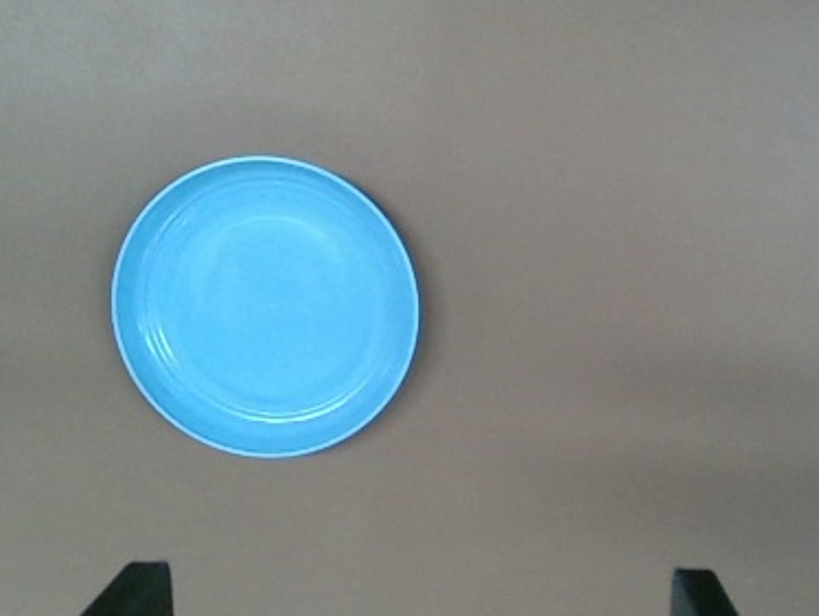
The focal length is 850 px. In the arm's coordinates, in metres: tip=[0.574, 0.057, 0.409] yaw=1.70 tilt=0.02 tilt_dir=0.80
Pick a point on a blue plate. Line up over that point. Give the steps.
Blue plate: pixel (263, 294)
Where the gripper would land: (456, 285)
Offset right in the image: about -0.128 m
Offset up in the image: about -0.004 m
Image right, in the arm's axes = (cos(yaw), sin(yaw)) = (cos(1.70), sin(1.70)) = (-0.129, 0.992)
Image up, in the arm's axes = (-sin(yaw), cos(yaw)) = (-0.992, -0.129)
Move = offset right * image right + offset up * image up = -0.128 * (-0.129, 0.992) + (-0.004) * (-0.992, -0.129) = (0.020, -0.126) m
Goal = tip + move = (0.574, 0.057) + (0.020, -0.126) = (0.594, -0.069) m
Length of the move = sqrt(0.020^2 + (-0.126)^2) = 0.128 m
Lined up before the move (within 0.02 m)? 0.128 >= 0.02, so no
